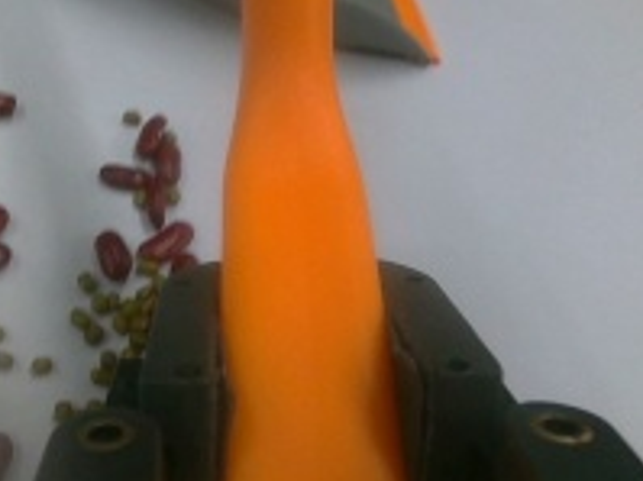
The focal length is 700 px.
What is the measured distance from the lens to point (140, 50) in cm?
22.4

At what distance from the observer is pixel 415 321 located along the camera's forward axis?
3.45 inches

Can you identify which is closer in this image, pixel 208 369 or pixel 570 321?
pixel 208 369

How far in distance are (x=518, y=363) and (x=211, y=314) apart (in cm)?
13.7

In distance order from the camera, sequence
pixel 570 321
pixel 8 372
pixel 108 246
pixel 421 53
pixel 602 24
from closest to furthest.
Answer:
pixel 8 372, pixel 108 246, pixel 570 321, pixel 421 53, pixel 602 24

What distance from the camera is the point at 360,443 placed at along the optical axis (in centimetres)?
7.7

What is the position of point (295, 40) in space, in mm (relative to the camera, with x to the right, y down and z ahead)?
(-3, -25, 89)

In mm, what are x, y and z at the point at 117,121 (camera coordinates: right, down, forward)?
(-60, -35, 204)

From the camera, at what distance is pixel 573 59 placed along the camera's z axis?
307 mm

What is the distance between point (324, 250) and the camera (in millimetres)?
86

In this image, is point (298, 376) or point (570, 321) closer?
point (298, 376)

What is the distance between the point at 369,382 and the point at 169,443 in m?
0.024

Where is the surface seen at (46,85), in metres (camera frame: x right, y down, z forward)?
(-0.081, -0.046, 0.202)

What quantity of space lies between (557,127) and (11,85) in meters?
0.194

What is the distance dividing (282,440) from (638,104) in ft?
0.896

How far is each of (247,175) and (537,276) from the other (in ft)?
0.518

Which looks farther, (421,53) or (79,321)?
(421,53)

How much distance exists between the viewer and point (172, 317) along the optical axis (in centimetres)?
8.8

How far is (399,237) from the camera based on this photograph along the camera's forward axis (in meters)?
0.216

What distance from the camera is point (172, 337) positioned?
83mm

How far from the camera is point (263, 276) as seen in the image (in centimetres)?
8.5

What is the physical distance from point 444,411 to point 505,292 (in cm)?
14.8

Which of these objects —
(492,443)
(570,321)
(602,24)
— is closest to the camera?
(492,443)
